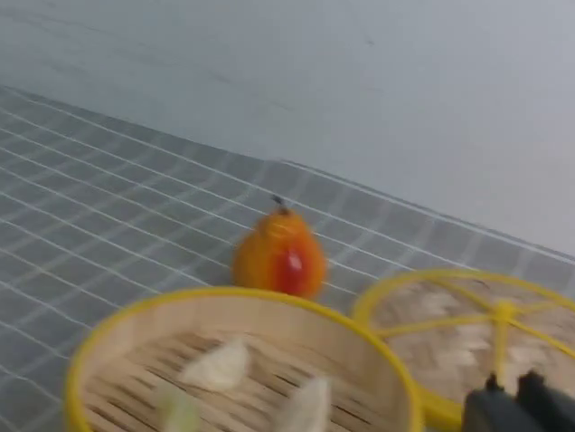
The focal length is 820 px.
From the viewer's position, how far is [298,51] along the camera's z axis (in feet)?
2.79

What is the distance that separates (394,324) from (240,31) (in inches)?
14.97

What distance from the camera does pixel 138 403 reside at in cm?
51.8

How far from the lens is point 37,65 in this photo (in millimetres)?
1032

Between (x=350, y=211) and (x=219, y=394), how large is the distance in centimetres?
35.2

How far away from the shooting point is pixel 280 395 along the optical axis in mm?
554

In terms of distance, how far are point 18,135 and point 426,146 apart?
45.5cm

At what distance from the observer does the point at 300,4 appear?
831mm

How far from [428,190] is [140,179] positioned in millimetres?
294

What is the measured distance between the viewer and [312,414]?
51.4cm

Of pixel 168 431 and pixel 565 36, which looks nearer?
pixel 168 431

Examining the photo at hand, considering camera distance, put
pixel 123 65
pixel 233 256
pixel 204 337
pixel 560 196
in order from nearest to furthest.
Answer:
pixel 204 337
pixel 233 256
pixel 560 196
pixel 123 65

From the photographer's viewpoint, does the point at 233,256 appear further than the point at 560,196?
No

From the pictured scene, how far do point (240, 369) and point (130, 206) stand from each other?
0.30 metres

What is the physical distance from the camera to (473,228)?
0.83 m

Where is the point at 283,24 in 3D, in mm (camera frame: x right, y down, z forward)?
(-5, -193, 848)

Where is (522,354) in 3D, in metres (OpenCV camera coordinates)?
(0.172, 0.103, 0.630)

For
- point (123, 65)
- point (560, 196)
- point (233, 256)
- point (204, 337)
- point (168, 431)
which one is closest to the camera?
point (168, 431)

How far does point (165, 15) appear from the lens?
91.0 cm

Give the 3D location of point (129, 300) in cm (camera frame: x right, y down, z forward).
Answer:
(-12.7, 6.8, 64.9)

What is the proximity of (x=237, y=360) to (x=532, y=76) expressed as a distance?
385 millimetres

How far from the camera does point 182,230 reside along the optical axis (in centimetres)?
76.7

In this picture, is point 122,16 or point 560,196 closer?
point 560,196
